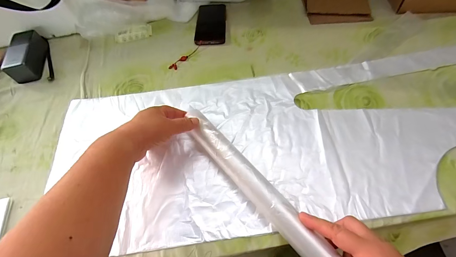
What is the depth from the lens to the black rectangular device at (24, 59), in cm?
55.4
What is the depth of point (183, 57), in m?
0.553
